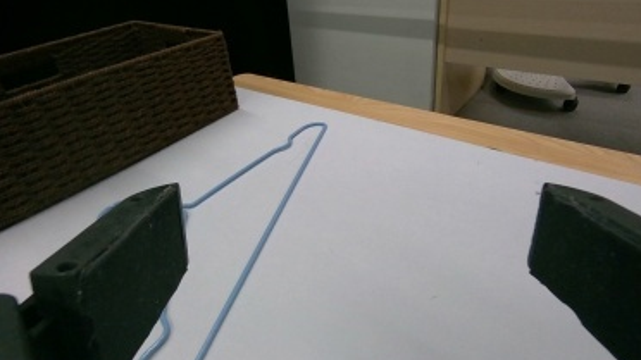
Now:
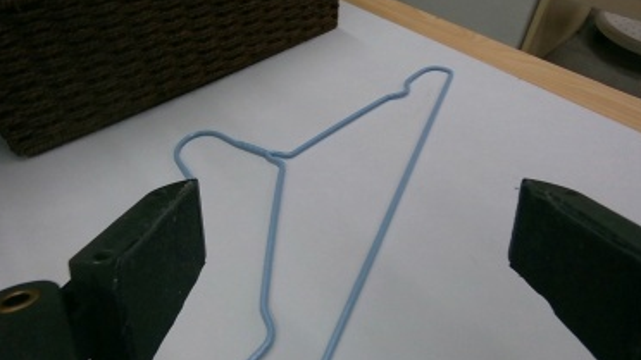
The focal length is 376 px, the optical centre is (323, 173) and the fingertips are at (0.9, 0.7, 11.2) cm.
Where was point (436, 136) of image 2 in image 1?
[310, 172]
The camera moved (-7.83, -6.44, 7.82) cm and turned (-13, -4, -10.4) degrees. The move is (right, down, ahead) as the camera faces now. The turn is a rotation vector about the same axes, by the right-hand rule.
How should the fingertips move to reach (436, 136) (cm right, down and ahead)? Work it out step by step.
In image 1: (310, 172)
Lens distortion: small
Without the rotation = (310, 172) rotated by (13, 4, 10.4) degrees = (345, 86)
Parallax in x = 345 - 436 = -91 px
Pixels from centre = 345 - 323 = 22 px
Depth = (focal length * move right - pixels from centre * move ahead) / parallax = (376 * (-7.83) - 22 * 7.82) / (-91) = (-2944.08 - 172.04) / (-91) = -3116.12 / (-91) = 34.2 cm
Right of the camera = (x - centre x) * depth / focal length = (436 - 323) * 34.2 / 376 = 10.3 cm
Down from the camera = (y - centre y) * depth / focal length = (136 - 173) * 34.2 / 376 = -3.4 cm
From the fingertips = (right, down, depth) - fingertips = (10.3, -3.4, 34.2) - (0.9, 0.7, 11.2) = (9.4, -4.1, 23.0) cm
Is that point where the fingertips would close? no
